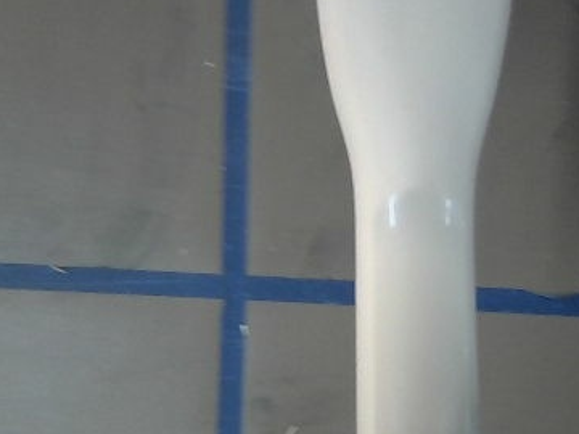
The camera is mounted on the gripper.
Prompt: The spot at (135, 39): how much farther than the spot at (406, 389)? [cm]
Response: About 14.8 cm

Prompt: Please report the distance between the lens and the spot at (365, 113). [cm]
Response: About 14.5 cm

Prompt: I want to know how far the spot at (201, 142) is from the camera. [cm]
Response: About 29.1 cm

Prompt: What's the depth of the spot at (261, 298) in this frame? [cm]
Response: About 29.6 cm

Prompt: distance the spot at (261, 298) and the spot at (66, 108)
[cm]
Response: About 10.4 cm

